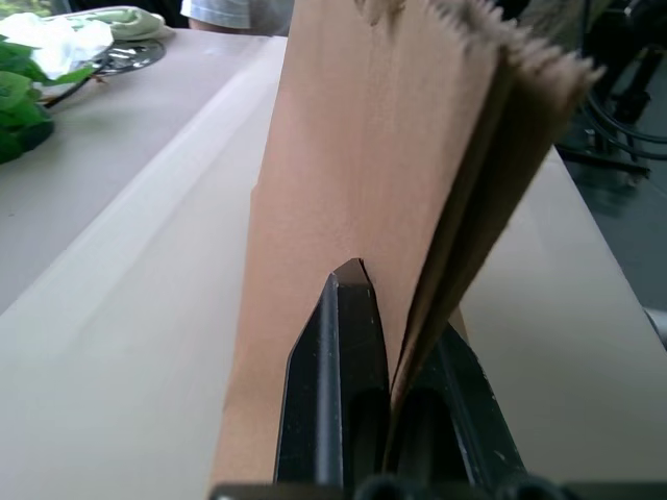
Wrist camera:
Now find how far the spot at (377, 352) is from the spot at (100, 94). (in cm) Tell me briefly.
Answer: It's about 51.9 centimetres.
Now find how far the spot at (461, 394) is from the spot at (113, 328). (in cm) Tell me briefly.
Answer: It's about 21.6 centimetres.
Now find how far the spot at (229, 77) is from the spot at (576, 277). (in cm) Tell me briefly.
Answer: It's about 44.8 centimetres.
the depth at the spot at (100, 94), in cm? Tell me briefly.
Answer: Approximately 46.1 centimetres.
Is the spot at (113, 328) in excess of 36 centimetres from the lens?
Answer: No
